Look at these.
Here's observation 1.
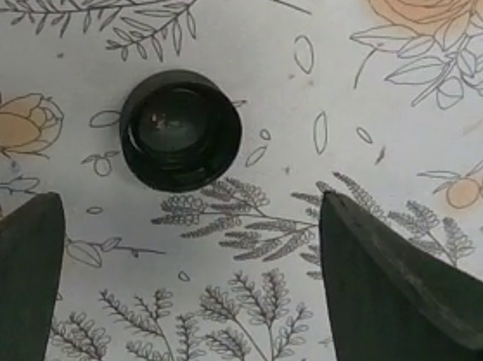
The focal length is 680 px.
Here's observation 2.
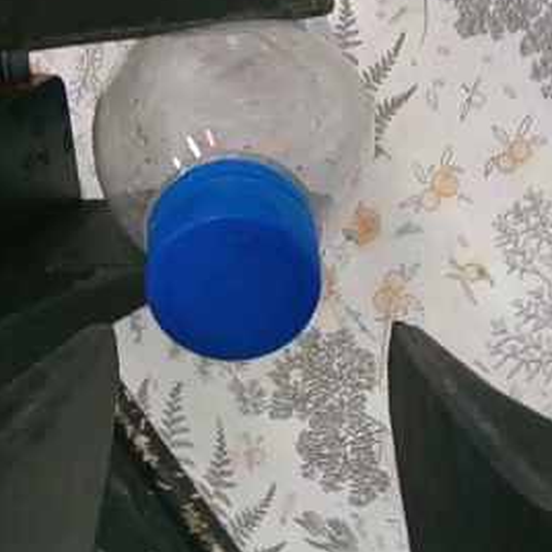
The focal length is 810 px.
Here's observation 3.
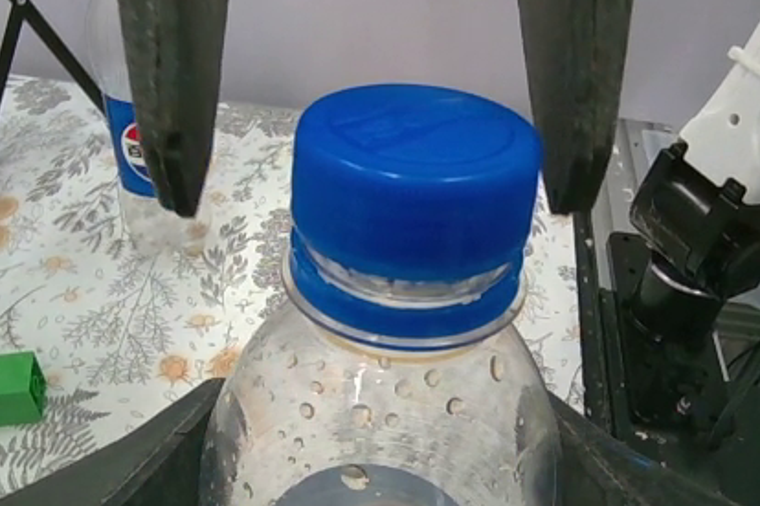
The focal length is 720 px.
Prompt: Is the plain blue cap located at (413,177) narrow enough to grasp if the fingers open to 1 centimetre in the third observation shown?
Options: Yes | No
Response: No

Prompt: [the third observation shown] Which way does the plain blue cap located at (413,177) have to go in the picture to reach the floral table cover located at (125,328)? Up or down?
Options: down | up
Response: down

